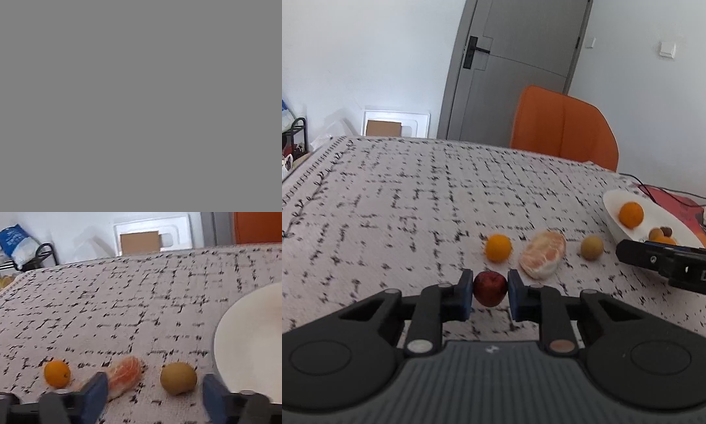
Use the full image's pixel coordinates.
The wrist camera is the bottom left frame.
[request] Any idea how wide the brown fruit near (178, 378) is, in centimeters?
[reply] 2.9 centimeters
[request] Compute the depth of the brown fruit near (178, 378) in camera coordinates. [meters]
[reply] 0.214 meters
